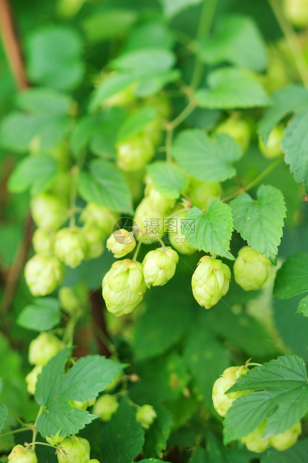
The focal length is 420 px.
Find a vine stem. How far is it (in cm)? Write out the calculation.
Location: (255, 180)
Edges: (225, 201), (282, 159)
Apparent size = sqrt((282 - 225)**2 + (201 - 159)**2) = 71 px
Real size ~ 4.9 cm
Distance = focal length * real size / apparent size = 420 * 4.9 / 71 = 29.0 cm
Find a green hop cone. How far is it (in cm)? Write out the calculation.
Location: (124, 286)
Edges: (116, 316), (129, 259)
Apparent size = sqrt((129 - 116)**2 + (316 - 259)**2) = 58 px
Real size ~ 3.0 cm
Distance = focal length * real size / apparent size = 420 * 3.0 / 58 = 21.7 cm
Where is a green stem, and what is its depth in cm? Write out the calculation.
Location: (73, 194)
Edges: (70, 227), (75, 165)
Apparent size = sqrt((75 - 70)**2 + (227 - 165)**2) = 62 px
Real size ~ 5.0 cm
Distance = focal length * real size / apparent size = 420 * 5.0 / 62 = 33.9 cm
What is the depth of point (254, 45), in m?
0.356
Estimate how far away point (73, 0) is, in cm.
47.5
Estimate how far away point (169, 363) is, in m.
0.312
